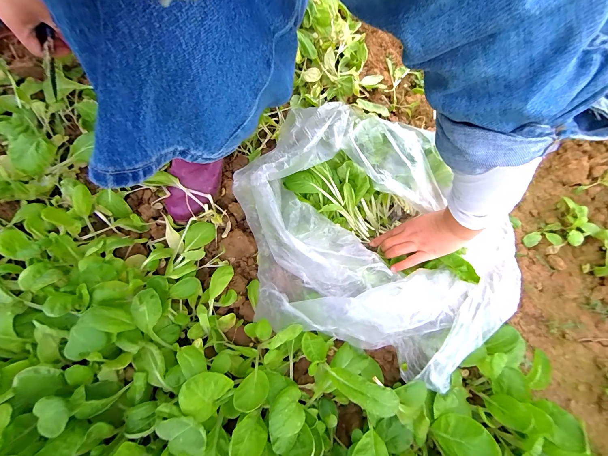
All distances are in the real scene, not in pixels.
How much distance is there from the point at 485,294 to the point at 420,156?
0.229 metres

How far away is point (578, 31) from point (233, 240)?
0.476 m

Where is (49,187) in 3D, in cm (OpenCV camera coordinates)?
(-49.6, -7.9, 53.1)

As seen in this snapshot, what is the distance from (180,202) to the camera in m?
0.501

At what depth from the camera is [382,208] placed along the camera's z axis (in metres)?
0.515

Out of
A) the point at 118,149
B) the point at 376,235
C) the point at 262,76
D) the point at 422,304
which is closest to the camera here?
the point at 118,149

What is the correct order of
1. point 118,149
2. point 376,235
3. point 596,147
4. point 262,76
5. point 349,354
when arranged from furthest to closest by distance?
point 596,147
point 376,235
point 349,354
point 262,76
point 118,149

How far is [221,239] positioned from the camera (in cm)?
51.6

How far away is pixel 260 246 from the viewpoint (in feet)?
1.585

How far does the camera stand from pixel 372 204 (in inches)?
19.67

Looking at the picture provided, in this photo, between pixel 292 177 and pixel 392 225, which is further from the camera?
pixel 392 225

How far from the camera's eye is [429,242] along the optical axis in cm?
41.5

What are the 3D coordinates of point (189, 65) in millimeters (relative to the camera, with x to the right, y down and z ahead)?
(-62, -88, 148)

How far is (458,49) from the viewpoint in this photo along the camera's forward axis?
6.53 inches

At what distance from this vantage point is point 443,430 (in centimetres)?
37.9

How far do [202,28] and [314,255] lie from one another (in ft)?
0.917

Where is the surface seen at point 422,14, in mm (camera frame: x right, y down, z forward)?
(64, -116, 148)

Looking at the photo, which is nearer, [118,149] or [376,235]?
[118,149]

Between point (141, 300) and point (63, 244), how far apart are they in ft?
0.521

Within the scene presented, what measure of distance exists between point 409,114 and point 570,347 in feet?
1.937

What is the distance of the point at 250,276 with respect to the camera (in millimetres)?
516

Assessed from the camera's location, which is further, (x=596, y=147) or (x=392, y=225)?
(x=596, y=147)

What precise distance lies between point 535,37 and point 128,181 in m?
0.244
